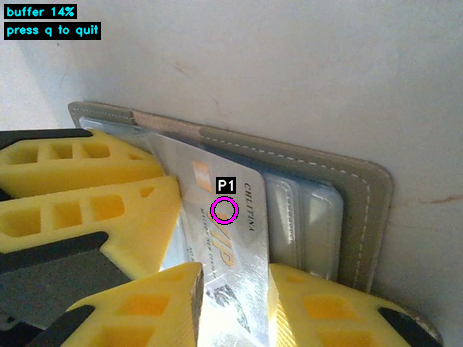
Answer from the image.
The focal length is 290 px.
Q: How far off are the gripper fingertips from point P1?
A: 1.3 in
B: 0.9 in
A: B
